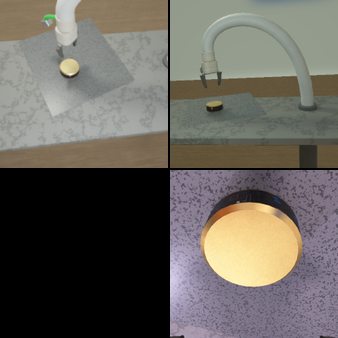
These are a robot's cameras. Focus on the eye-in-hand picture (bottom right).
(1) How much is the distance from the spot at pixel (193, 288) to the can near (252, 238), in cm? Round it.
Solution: 12 centimeters
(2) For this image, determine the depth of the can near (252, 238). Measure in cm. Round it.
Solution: 18 centimeters
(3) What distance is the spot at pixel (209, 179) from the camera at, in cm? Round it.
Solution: 19 centimeters
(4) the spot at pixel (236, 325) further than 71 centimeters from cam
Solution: no
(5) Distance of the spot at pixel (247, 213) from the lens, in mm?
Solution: 168 millimeters
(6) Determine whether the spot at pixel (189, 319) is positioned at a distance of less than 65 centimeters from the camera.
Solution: yes
